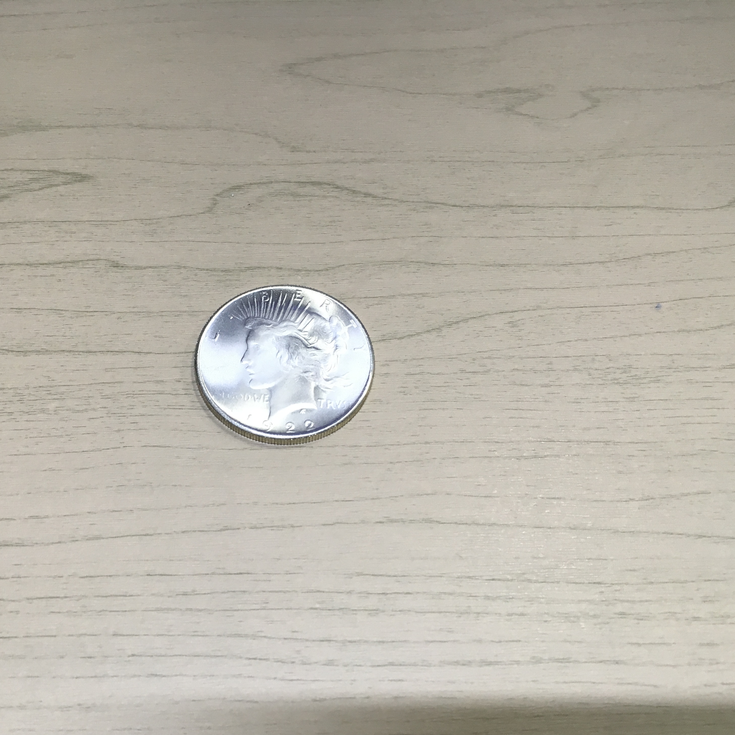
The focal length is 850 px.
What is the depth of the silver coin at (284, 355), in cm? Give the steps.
Opposite edges: (194, 364), (374, 364)
Physical span ≈ 3.8 cm
Span in the image = 374 - 194 = 180 px
Depth = focal length * physical span / span in the image = 850 * 3.8 / 180 = 17.9 cm
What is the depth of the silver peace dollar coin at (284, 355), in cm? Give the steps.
Opposite edges: (195, 364), (373, 364)
Physical span ≈ 3.8 cm
Span in the image = 373 - 195 = 178 px
Depth = focal length * physical span / span in the image = 850 * 3.8 / 178 = 18.1 cm
